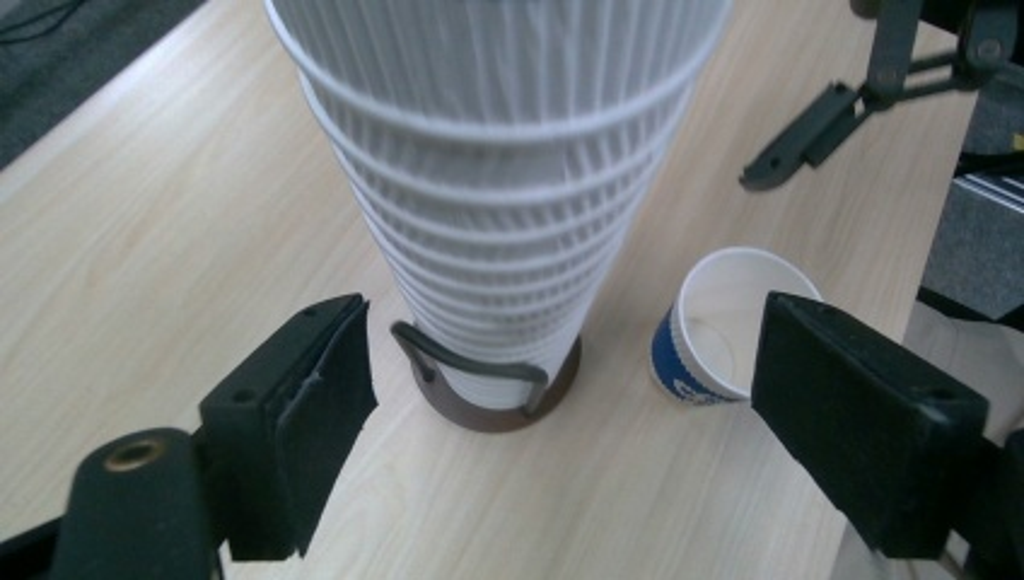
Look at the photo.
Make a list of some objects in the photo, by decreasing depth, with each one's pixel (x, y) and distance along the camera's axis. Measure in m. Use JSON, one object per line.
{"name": "blue and white paper cup", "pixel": [704, 351], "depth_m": 0.344}
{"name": "brown cup holder", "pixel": [532, 373], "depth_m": 0.213}

